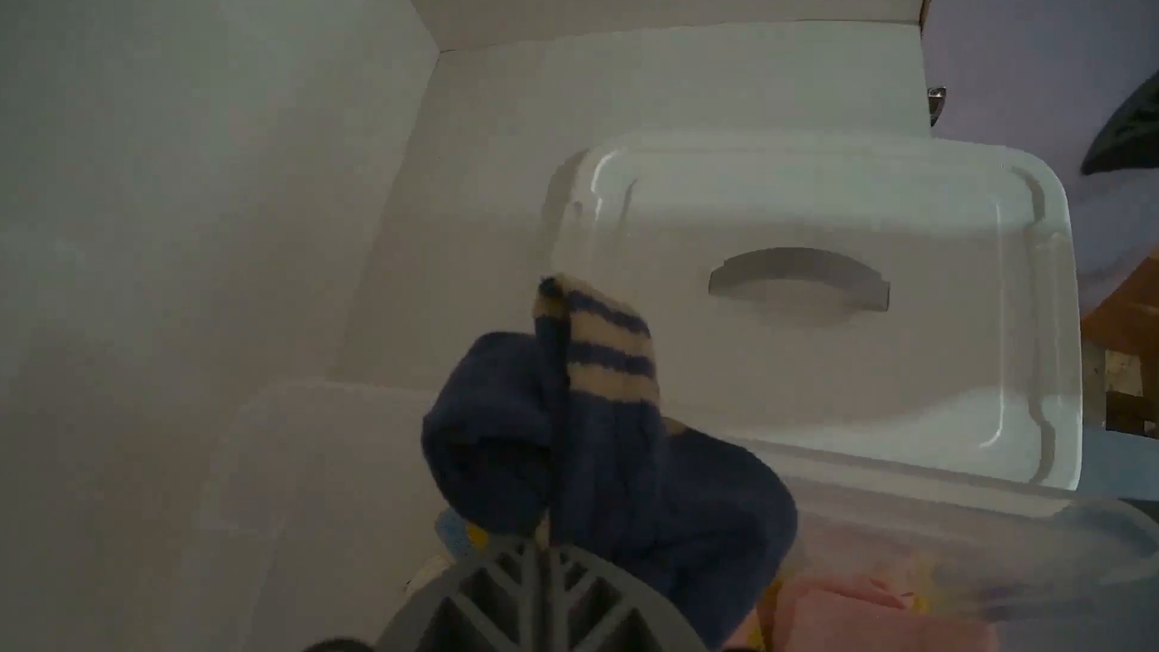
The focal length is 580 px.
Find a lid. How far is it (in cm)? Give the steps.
Pixel: (841, 292)
Opposite edges: (553, 254), (1078, 324)
Span in pixels = sqrt((1078 - 553)^2 + (324 - 254)^2) = 530 px
Physical span: about 40.7 cm
Distance = focal length * physical span / span in pixels = 580 * 40.7 / 530 = 44.5 cm
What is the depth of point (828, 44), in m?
0.514
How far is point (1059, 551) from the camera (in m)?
0.180
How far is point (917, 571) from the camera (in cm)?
34.4
